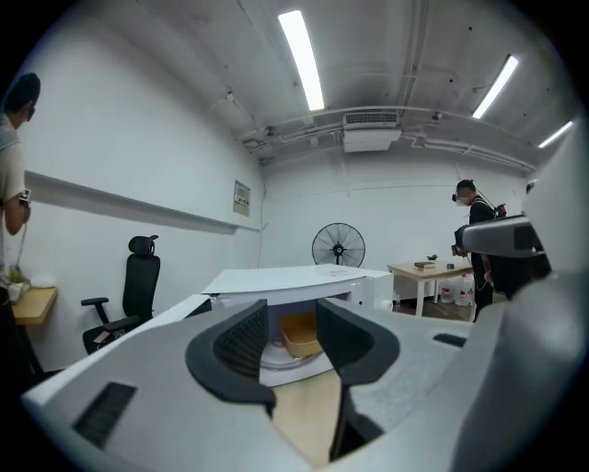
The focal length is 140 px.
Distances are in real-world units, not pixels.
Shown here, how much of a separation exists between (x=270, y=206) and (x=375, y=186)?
220.1cm

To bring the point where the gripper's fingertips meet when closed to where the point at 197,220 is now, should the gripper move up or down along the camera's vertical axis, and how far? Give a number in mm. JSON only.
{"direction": "up", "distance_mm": 217}

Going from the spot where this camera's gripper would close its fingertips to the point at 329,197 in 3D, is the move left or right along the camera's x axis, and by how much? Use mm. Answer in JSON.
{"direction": "right", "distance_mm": 684}

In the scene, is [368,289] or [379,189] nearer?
[368,289]

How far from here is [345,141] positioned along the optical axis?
2.115 metres

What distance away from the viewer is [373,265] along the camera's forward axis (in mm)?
2301

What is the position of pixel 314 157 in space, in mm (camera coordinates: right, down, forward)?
(444, -1650, 2766)

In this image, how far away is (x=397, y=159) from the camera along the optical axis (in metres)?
2.261

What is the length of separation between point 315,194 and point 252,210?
1302 mm

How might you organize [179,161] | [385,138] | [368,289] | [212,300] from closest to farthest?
[212,300] < [368,289] < [179,161] < [385,138]

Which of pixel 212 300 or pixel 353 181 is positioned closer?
pixel 212 300

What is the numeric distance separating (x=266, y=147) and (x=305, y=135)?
0.817 meters

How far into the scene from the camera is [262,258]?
289.7cm

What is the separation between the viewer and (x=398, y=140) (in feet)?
7.310

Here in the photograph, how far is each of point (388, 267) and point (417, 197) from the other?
1.493 metres

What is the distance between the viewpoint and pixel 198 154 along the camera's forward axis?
1.415 metres

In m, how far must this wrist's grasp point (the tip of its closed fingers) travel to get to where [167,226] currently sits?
1.771

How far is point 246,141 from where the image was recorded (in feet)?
7.552

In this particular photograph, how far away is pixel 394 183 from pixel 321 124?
1.796m

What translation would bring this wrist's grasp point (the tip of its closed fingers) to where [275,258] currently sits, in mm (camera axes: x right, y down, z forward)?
(-384, 470, 2711)

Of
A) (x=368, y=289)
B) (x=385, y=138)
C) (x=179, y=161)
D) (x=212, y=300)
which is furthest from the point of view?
(x=385, y=138)

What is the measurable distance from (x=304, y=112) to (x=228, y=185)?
5.825 ft

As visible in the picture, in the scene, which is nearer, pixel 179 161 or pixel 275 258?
pixel 179 161

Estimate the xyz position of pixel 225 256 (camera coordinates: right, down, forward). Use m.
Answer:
(-1.108, 0.378, 2.085)

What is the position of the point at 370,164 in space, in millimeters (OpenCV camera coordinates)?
(1545, -1388, 2423)

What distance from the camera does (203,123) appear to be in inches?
55.21

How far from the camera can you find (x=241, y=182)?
2.337m
